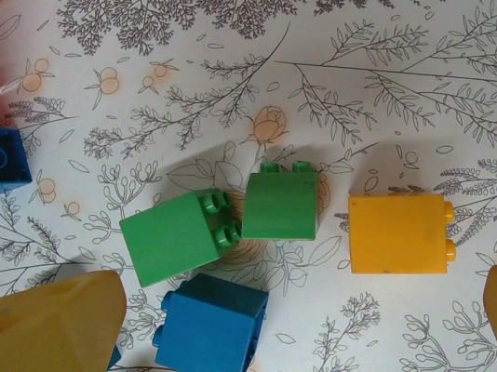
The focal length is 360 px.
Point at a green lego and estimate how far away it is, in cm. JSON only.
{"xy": [184, 232], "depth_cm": 15.7}
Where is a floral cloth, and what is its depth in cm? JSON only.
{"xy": [408, 58], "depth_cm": 18.3}
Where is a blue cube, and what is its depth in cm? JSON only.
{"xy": [209, 332], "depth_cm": 15.3}
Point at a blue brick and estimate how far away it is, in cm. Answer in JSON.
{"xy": [15, 176], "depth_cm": 19.6}
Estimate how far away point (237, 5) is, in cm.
19.5
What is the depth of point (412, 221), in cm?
14.8
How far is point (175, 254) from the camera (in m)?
0.16
